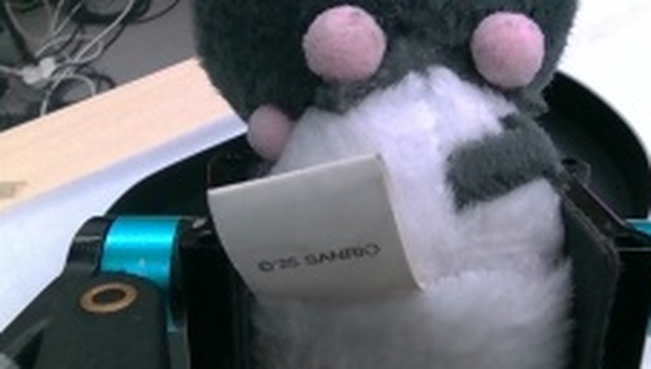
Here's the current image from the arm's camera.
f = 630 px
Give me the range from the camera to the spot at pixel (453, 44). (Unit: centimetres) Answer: 7.4
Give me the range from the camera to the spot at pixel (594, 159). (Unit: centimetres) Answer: 33.8
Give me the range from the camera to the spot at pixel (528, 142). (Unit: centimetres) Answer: 7.5
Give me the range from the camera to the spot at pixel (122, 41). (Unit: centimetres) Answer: 146.3
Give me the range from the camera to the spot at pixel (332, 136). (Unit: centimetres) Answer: 7.3
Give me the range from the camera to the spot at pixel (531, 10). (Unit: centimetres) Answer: 7.5
